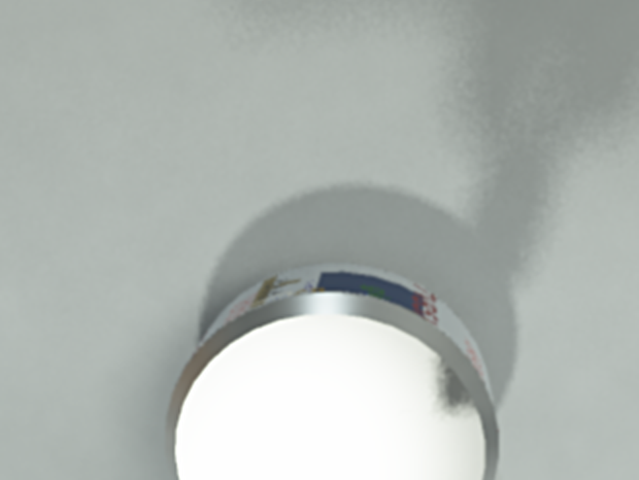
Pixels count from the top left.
Q1. distance from camera to the point at (548, 14)?
A1. 214mm

Q2. I'd like the distance from the camera to the can at (335, 428).
A2. 209mm

Q3. Please tell me the depth of the point at (189, 282) as seen from the camera.
A3. 241mm

